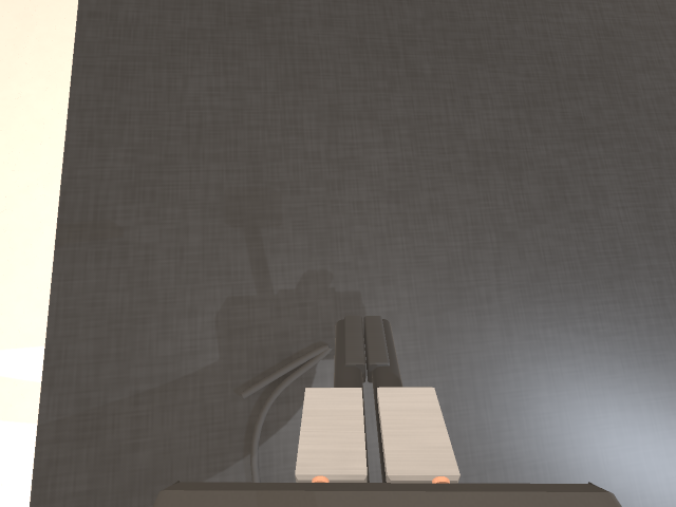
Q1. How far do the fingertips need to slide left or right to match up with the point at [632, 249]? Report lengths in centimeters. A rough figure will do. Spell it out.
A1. Right: thirty-two centimetres.

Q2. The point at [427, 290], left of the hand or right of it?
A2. Right.

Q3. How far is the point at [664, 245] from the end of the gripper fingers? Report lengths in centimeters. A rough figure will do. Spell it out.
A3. Forty-two centimetres.

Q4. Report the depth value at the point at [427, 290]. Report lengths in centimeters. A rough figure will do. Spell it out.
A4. Thirty-three centimetres.

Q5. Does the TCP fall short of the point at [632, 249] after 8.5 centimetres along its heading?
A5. Yes.

